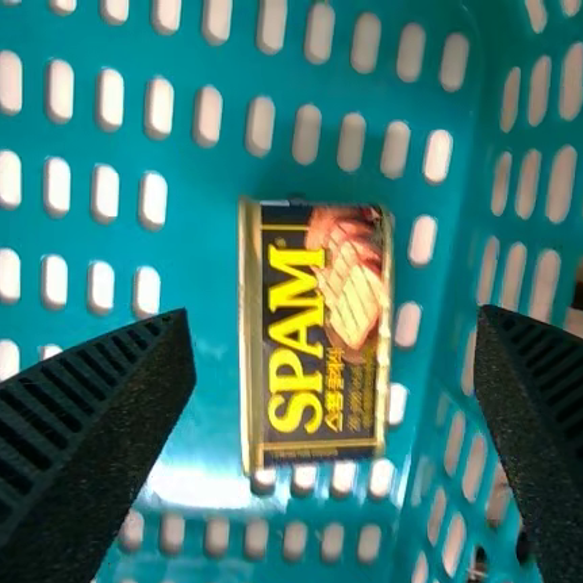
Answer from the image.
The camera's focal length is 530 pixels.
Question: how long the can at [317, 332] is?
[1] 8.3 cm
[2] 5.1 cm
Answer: [1] 8.3 cm

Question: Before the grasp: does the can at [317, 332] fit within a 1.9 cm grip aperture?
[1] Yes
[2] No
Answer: [2] No

